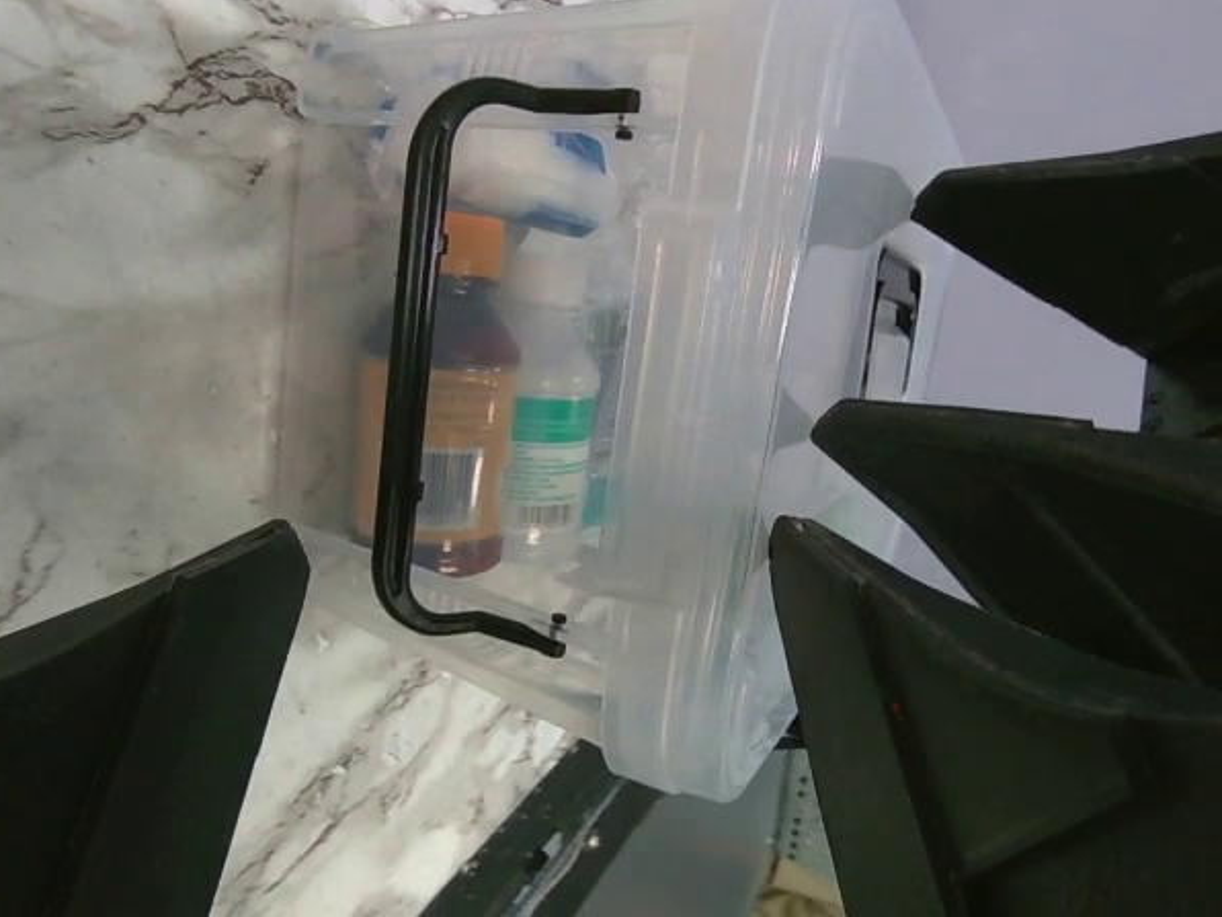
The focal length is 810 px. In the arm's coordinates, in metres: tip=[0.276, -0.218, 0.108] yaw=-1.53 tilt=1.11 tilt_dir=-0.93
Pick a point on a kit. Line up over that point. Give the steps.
Kit: pixel (730, 241)
Going straight down, the gripper lands at: (204, 445)
Gap right in the picture ≈ 0.019 m
Gap up in the picture ≈ 0.052 m
Picture right, in the arm's axes = (cos(yaw), sin(yaw)) = (cos(-1.53), sin(-1.53)) = (0.041, -0.999)
Picture up, in the arm's axes = (-sin(yaw), cos(yaw)) = (0.999, 0.041)
Move = gap right × picture right + gap up × picture up = 0.019 × (0.041, -0.999) + 0.052 × (0.999, 0.041) = (0.053, -0.017) m
Goal = tip + move = (0.276, -0.218) + (0.053, -0.017) = (0.329, -0.235) m
Distance to move = √(0.053² + (-0.017)²) = 0.056 m
Lined up to begin with (within 0.02 m)? 0.056 ≥ 0.02, so no
